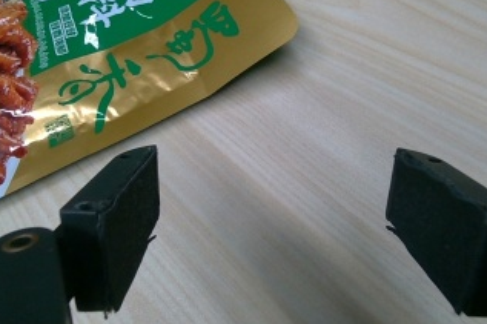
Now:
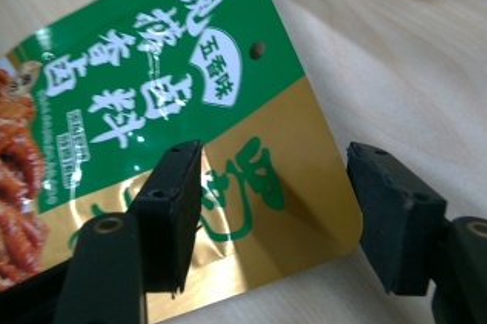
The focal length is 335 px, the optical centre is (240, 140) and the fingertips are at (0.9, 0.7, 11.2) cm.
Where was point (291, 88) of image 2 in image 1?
out of view
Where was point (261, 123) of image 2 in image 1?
out of view
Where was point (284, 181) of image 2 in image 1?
[238, 19]
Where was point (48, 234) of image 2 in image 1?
[39, 89]
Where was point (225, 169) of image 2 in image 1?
[191, 26]
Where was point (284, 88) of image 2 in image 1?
out of view
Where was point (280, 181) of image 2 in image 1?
[235, 19]
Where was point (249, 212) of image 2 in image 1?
[211, 45]
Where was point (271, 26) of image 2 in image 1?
out of view
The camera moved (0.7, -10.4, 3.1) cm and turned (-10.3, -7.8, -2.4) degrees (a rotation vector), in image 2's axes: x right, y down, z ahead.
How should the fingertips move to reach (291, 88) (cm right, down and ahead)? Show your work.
Same point in image 1: out of view, so can't triangulate
Estimated depth ≈ 13.1 cm
Right of the camera = (x − centre x) × depth / focal length = (291 − 240) × 13.1 / 335 = 2.0 cm
Down from the camera = (y − centre y) × depth / focal length = (88 − 140) × 13.1 / 335 = -2.0 cm
From the fingertips = (right, down, depth) − fingertips = (2.0, -2.0, 13.1) − (0.9, 0.7, 11.2) = (1.1, -2.7, 1.9) cm
Would closing now pinch that exact spot? no
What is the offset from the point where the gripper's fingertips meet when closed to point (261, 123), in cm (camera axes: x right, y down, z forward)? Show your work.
Same point in image 1: out of view, so can't triangulate
Estimated depth ≈ 13.3 cm
Right of the camera = (x − centre x) × depth / focal length = (261 − 240) × 13.3 / 335 = 0.8 cm
Down from the camera = (y − centre y) × depth / focal length = (123 − 140) × 13.3 / 335 = -0.7 cm
From the fingertips = (right, down, depth) − fingertips = (0.8, -0.7, 13.3) − (0.9, 0.7, 11.2) = (-0.1, -1.4, 2.1) cm
Would closing now pinch that exact spot? no
